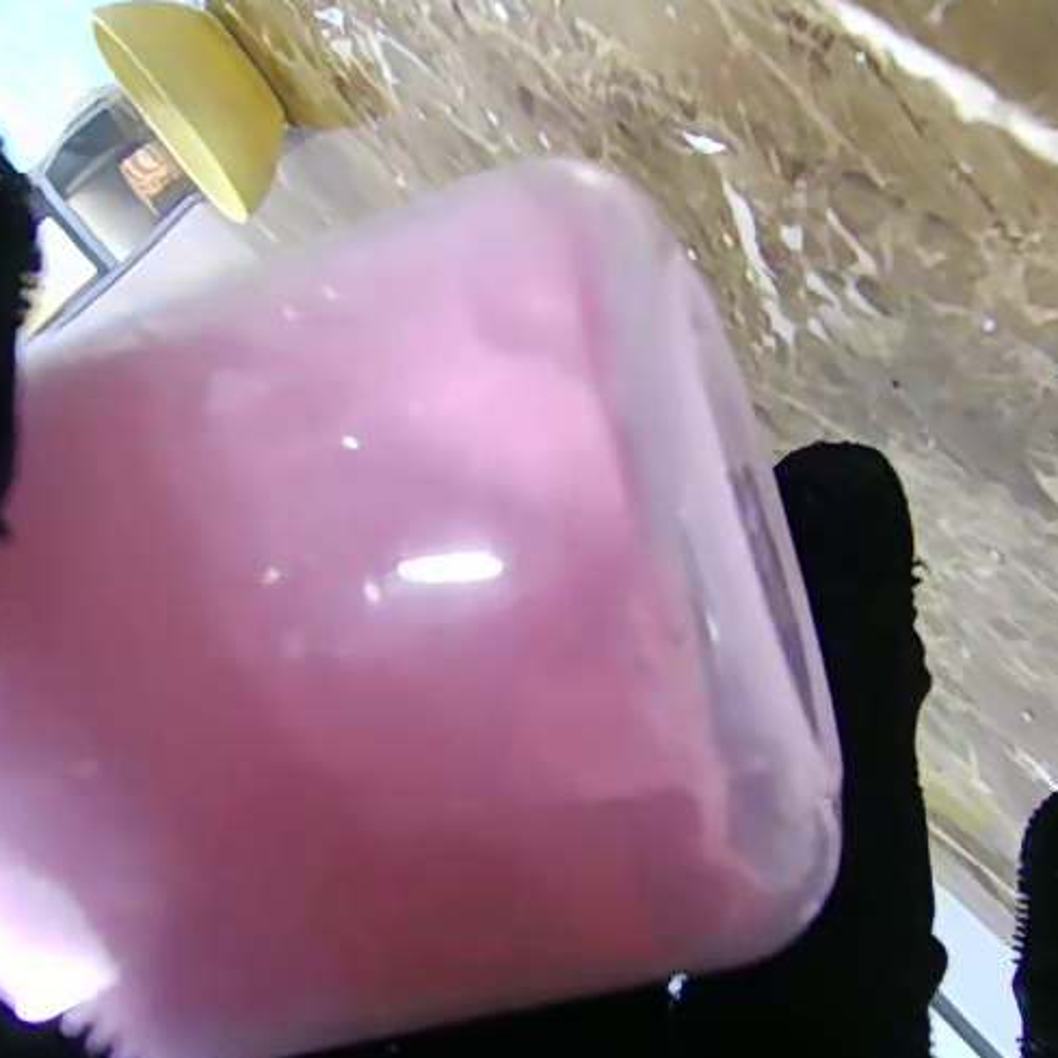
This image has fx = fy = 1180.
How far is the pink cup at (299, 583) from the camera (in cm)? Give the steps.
Real size ~ 6.1 cm
Edge pixels: (236, 274), (393, 1035)
Size in pixels = sqrt((393 - 236)**2 + (1035 - 274)**2) = 777 px
Depth = focal length * real size / size in pixels = 1180 * 6.1 / 777 = 9.3 cm
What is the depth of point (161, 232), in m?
0.910
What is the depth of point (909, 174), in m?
0.175
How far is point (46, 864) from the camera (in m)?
0.092
